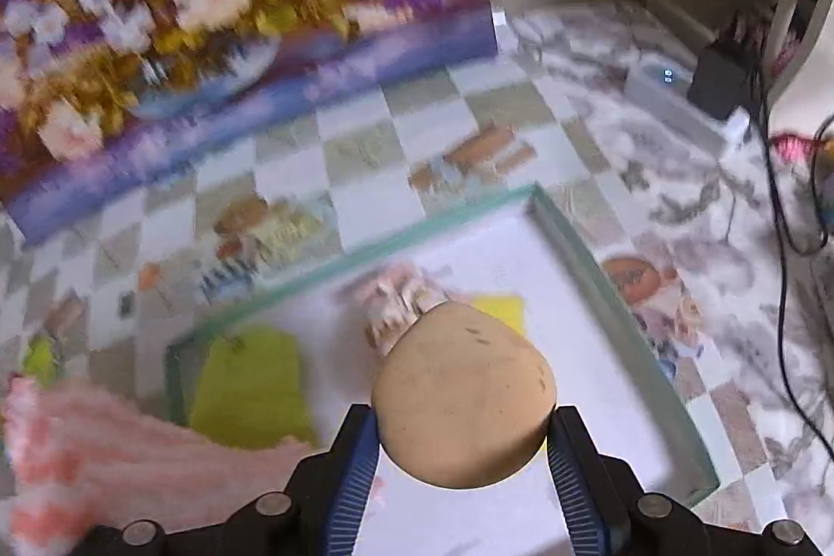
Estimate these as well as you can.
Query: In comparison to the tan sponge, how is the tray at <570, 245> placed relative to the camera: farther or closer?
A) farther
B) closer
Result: A
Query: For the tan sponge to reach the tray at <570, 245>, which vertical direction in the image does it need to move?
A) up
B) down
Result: A
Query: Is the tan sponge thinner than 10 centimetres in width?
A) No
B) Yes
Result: B
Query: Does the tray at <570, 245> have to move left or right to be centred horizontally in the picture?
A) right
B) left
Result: B
